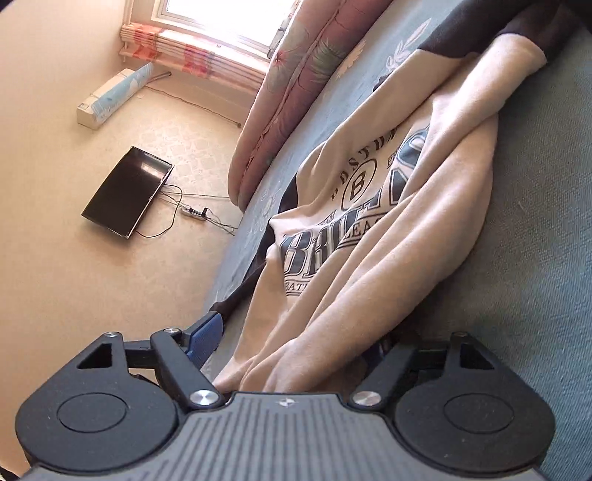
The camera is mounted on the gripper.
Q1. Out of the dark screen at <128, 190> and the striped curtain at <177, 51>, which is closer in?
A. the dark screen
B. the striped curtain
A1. A.

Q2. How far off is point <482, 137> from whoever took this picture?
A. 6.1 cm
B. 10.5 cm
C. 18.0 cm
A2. B.

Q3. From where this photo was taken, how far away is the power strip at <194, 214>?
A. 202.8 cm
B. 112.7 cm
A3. A.

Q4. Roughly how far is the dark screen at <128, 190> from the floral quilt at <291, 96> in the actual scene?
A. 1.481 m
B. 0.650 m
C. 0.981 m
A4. A.

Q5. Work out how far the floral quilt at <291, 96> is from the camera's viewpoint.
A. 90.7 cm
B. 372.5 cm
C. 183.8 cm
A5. A.

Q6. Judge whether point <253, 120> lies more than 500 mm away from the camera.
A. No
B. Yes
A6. B.

